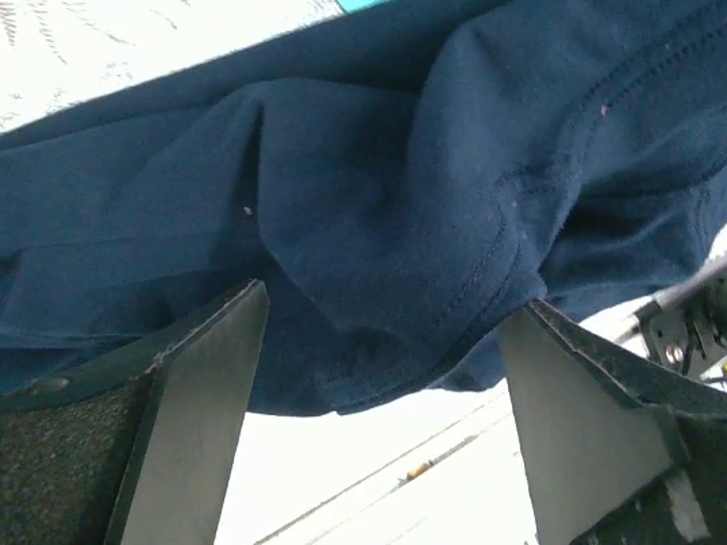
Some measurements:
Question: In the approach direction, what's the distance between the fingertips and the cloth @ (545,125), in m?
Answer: 0.029 meters

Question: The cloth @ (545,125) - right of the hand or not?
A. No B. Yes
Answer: B.

